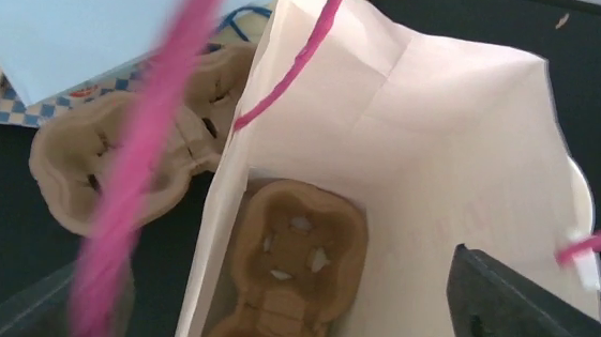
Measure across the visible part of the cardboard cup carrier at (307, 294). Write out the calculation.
True span ≈ 9.8 cm
Edge pixels: (231, 277), (351, 305)
Span in the image = sqrt((351 - 231)^2 + (305 - 277)^2) = 123 px
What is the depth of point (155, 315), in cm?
34.5
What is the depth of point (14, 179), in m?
0.37
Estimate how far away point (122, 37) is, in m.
0.37
